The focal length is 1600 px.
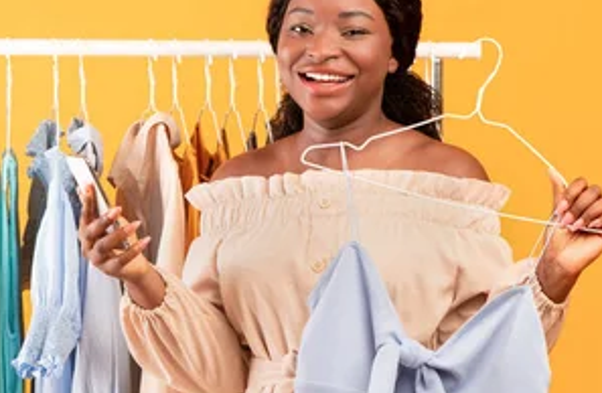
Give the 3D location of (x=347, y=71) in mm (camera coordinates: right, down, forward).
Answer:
(75, -202, 2604)

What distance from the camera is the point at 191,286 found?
2.70 meters

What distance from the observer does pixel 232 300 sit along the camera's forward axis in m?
2.66

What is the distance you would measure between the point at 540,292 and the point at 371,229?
0.97 feet

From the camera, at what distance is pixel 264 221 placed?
2.67 metres

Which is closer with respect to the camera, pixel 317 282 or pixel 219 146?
pixel 317 282

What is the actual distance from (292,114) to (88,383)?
616 mm

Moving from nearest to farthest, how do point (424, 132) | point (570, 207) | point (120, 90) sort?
point (570, 207) → point (424, 132) → point (120, 90)

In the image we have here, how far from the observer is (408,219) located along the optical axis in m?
2.59

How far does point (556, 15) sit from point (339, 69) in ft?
5.35

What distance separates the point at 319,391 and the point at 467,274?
17.3 inches

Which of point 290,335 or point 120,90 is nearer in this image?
point 290,335

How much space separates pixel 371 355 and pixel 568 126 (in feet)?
6.35

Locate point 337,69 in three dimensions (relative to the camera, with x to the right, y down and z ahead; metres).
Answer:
(0.06, -0.20, 2.60)

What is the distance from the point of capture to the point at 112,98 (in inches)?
160

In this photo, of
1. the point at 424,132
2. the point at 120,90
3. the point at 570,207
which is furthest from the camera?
the point at 120,90

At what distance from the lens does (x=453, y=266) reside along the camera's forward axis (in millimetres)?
2581

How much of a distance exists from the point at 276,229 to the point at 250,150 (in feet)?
0.87

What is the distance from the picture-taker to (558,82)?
13.4ft

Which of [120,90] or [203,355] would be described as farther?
[120,90]

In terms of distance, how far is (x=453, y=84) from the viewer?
407 cm

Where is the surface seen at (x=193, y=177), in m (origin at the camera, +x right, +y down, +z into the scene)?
(-0.20, -0.04, 3.03)

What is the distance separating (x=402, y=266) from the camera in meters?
2.55
